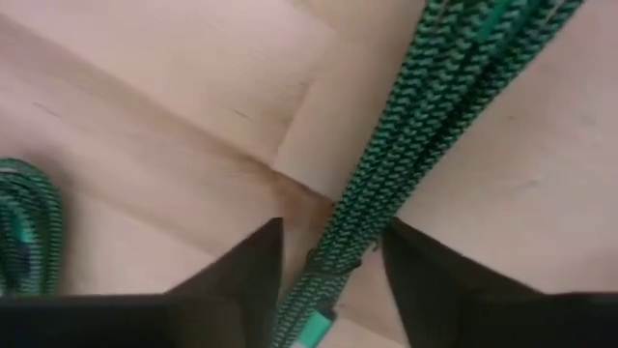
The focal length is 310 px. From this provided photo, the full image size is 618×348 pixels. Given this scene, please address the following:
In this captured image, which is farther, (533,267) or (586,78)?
(533,267)

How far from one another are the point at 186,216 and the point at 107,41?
59 millimetres

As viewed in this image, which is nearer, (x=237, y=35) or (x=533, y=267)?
(x=237, y=35)

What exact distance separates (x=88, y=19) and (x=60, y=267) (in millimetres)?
93

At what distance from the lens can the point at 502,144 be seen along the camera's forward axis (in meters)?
0.088

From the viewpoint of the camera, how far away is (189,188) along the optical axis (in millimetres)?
106

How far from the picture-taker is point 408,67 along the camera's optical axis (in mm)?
69

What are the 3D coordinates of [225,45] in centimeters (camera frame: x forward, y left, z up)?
(8.5, 2.2, 3.5)

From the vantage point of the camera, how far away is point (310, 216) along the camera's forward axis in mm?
105

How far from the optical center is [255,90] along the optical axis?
0.090m

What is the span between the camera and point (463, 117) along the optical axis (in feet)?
0.239

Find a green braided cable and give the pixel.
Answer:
(428,112)

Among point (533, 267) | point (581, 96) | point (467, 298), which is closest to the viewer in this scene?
point (467, 298)

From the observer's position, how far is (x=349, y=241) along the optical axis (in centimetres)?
9.2

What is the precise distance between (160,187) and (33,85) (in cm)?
4.8

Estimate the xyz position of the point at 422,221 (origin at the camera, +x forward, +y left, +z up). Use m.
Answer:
(0.101, -0.038, -0.015)

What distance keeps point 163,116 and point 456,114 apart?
0.082 meters

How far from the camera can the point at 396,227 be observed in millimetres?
94
